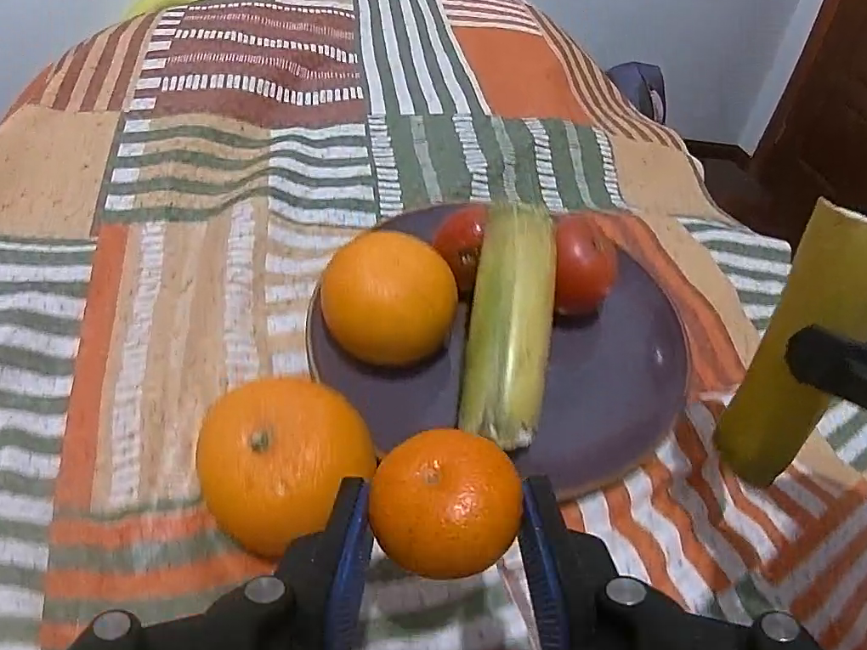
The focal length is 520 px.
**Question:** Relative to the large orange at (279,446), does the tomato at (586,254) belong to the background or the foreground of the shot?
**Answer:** the background

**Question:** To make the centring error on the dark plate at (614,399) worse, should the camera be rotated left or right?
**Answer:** left

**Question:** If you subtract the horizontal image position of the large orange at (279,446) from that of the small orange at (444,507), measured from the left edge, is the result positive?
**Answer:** yes

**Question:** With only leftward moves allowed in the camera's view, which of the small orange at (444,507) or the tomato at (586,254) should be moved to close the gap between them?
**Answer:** the tomato

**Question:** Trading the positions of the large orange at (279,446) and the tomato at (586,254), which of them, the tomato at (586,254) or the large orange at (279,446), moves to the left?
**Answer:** the tomato

